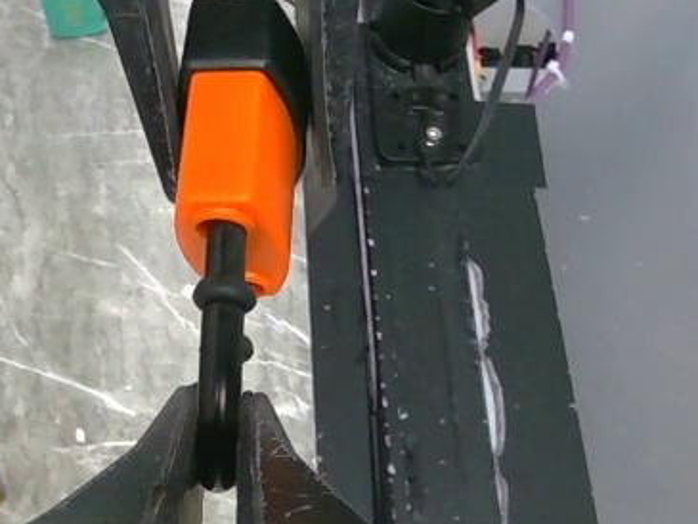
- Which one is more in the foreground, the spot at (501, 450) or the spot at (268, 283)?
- The spot at (268, 283) is nearer.
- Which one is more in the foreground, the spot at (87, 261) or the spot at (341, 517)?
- The spot at (341, 517) is nearer.
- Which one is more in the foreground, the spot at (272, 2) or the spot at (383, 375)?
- The spot at (272, 2) is nearer.
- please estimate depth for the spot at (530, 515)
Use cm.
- Depth: 42 cm.
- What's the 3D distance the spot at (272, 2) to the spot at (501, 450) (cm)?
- Roughly 35 cm in a straight line.
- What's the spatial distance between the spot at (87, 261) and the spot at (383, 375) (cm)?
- Straight line: 19 cm.
